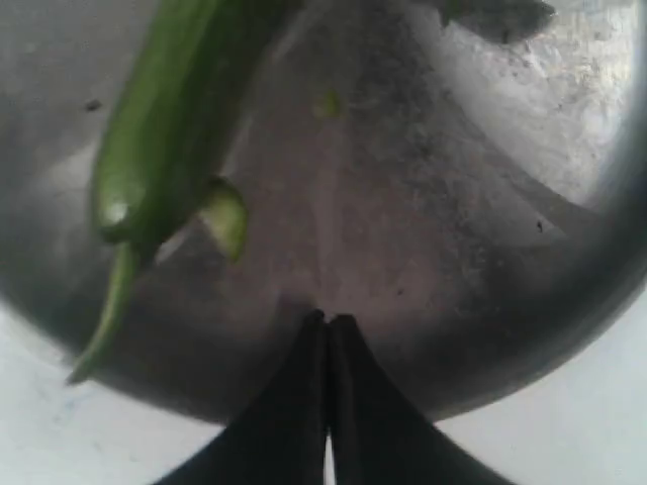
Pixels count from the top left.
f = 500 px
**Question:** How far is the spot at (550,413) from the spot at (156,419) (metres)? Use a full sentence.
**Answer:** The direct distance between the spot at (550,413) and the spot at (156,419) works out to 0.124 metres.

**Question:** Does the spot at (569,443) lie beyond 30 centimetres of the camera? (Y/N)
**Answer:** N

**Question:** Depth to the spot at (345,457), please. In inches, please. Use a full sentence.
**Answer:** The depth of the spot at (345,457) is 2.5 inches.

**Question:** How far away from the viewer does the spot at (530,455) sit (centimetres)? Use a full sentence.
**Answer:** In camera coordinates, the spot at (530,455) has a depth of 16.2 centimetres.

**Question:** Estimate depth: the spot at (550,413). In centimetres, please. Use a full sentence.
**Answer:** Relative to the camera, the spot at (550,413) sits at a depth of 16.6 centimetres.

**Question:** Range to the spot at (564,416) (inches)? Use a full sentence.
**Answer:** The camera is separated from the spot at (564,416) by 6.6 inches.

